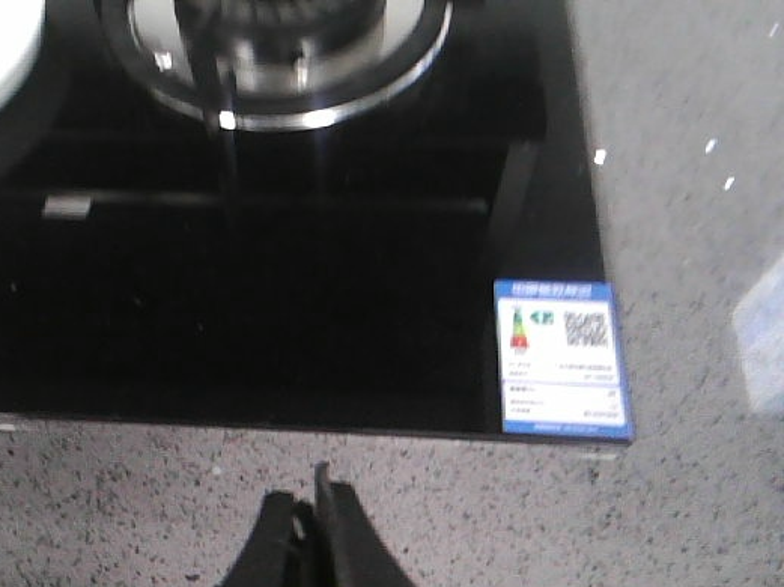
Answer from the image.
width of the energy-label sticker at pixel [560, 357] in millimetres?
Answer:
Something like 47 millimetres.
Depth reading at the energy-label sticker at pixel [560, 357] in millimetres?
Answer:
I'd say 292 millimetres.
